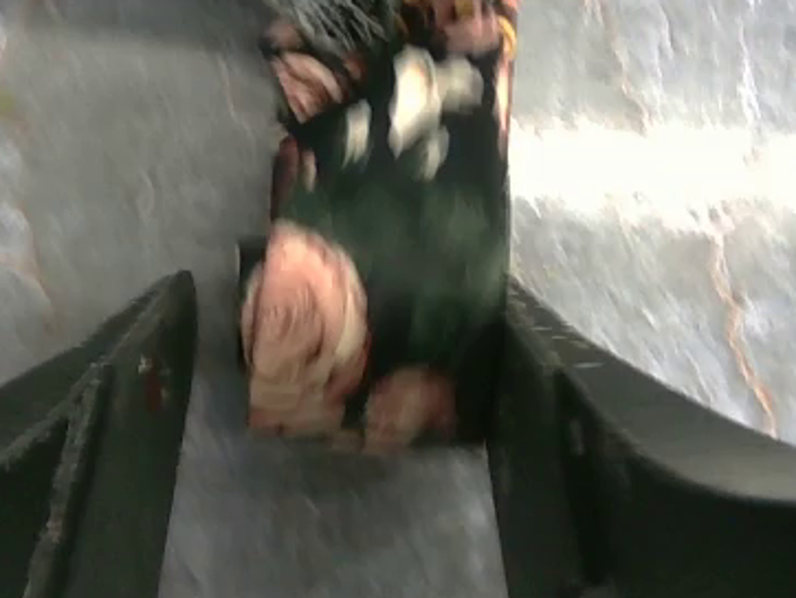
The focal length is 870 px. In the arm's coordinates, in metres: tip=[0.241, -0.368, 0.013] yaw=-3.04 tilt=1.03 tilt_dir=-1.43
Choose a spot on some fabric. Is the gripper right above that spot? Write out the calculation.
Fabric: at (372, 291)
Going straight down, the gripper lands at: (335, 293)
Gap right in the picture ≈ 0.007 m
Gap up in the picture ≈ -0.001 m
Picture right, in the arm's axes = (cos(yaw), sin(yaw)) = (cos(-3.04), sin(-3.04)) = (-0.995, -0.101)
Picture up, in the arm's axes = (-sin(yaw), cos(yaw)) = (0.101, -0.995)
Move = gap right × picture right + gap up × picture up = 0.007 × (-0.995, -0.101) + (-0.001) × (0.101, -0.995) = (-0.007, 0.000) m
Target = tip + move = (0.241, -0.368) + (-0.007, 0.000) = (0.234, -0.368) m
Distance to move = √((-0.007)² + 0.000²) = 0.007 m
Lined up (within 0.02 m)? 0.007 < 0.02, so yes
